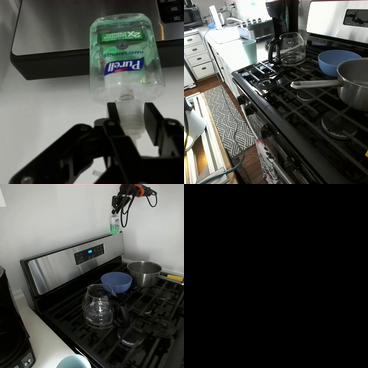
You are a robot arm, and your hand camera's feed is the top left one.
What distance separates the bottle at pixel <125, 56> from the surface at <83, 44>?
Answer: Estimated: 5.3 inches.
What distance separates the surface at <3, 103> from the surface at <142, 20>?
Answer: Estimated: 12.8 inches.
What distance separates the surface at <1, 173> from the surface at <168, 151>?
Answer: Estimated: 11.8 inches.
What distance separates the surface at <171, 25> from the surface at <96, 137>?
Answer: Estimated: 9.8 inches.
